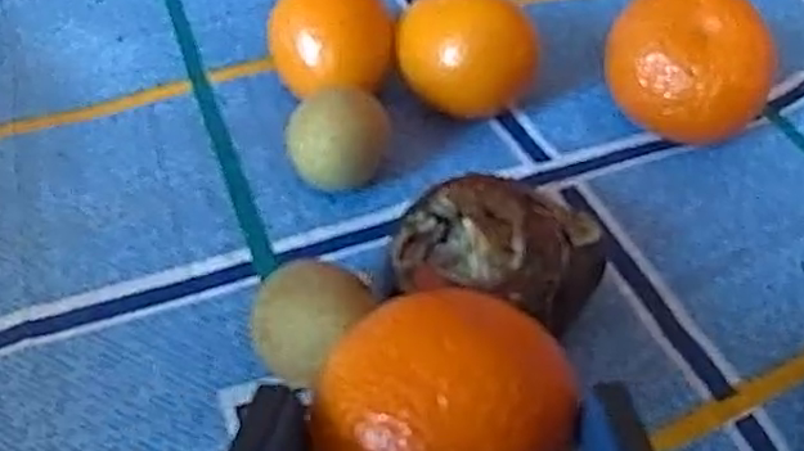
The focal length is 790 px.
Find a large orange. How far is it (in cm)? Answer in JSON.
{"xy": [445, 400], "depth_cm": 10.6}
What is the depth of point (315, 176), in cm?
19.2
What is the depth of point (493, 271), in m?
0.150
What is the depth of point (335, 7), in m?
0.211
